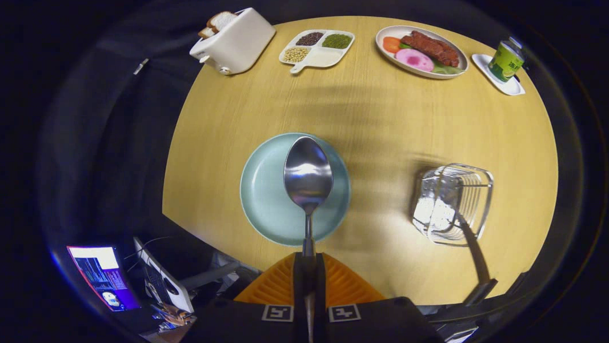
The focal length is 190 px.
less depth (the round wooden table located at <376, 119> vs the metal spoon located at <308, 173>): The metal spoon.
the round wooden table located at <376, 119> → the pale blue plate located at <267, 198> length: 25.2 cm.
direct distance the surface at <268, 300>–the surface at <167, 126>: 99.5 cm.
